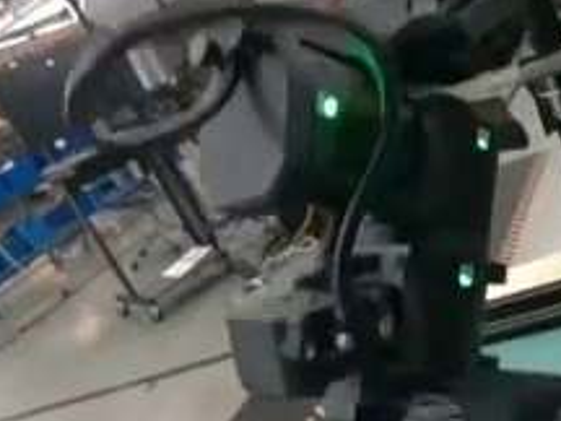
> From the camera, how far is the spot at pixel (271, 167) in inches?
12.1
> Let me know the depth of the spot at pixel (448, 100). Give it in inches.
13.1
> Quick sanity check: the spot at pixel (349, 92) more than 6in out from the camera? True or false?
True
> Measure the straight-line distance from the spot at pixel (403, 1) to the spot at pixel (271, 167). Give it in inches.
3.5
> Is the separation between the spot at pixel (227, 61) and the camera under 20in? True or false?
True
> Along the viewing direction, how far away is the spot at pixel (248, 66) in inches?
12.2
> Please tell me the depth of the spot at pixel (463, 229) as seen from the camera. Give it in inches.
12.7
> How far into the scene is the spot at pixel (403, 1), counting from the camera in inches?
13.2
